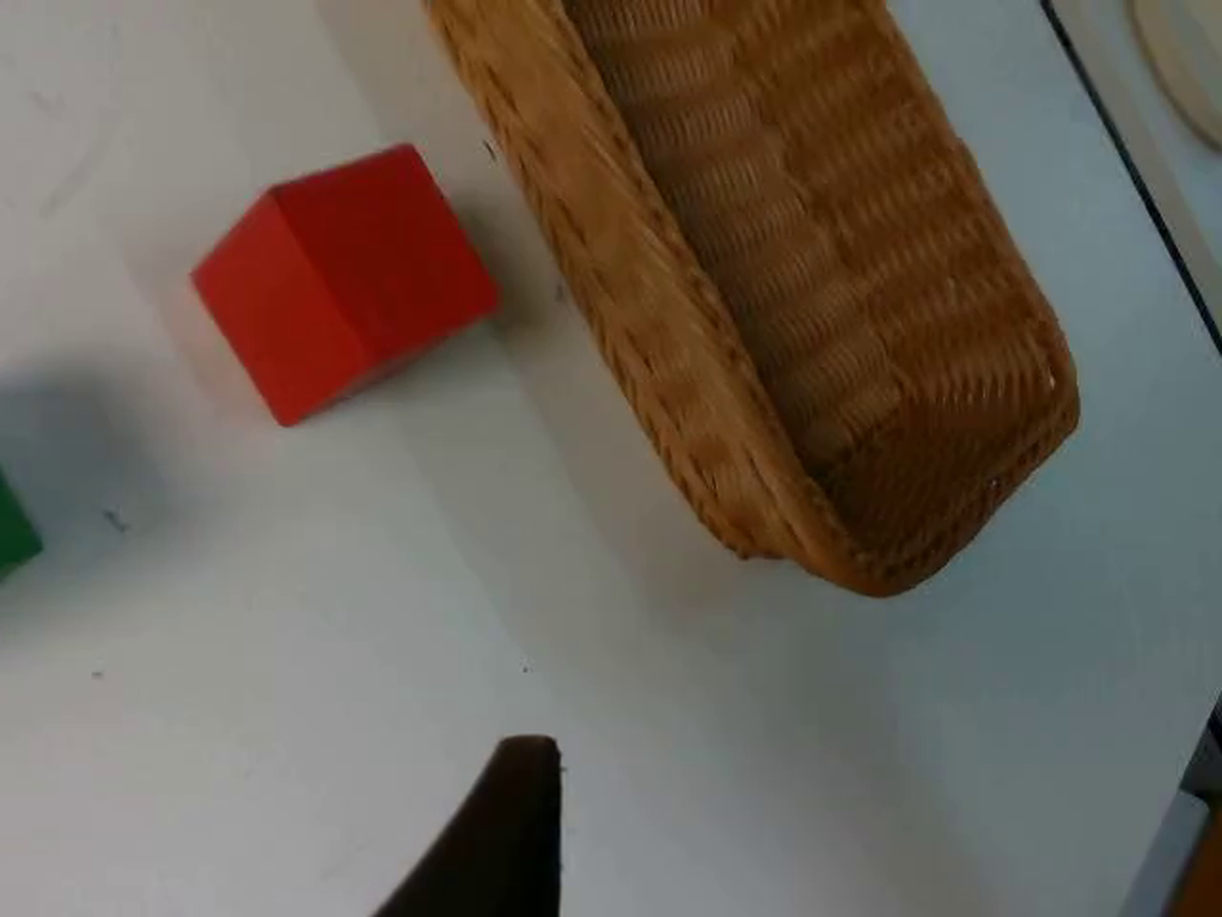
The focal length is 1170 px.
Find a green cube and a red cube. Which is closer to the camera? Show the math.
Green cube: at (20, 539), depth ≈ 21.7 cm
Red cube: at (350, 268), depth ≈ 28.2 cm
Depths: 21.7 < 28.2
Answer: green cube
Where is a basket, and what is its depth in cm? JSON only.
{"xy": [816, 310], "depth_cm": 47.2}
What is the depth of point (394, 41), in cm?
38.5
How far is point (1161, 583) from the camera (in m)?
0.59
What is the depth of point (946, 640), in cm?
46.9
